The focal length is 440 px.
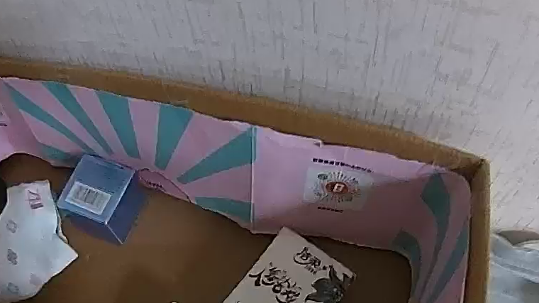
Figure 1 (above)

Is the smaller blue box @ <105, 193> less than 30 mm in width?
no
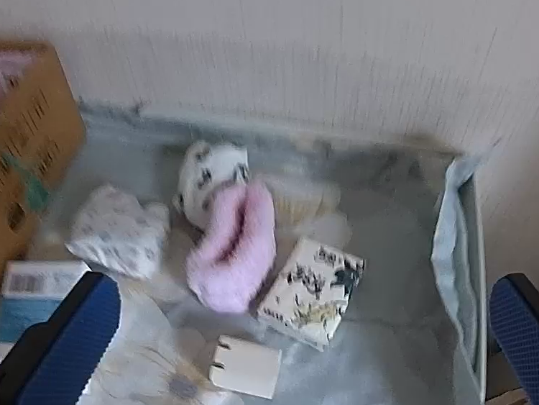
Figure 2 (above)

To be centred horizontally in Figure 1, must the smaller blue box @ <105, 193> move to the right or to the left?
right
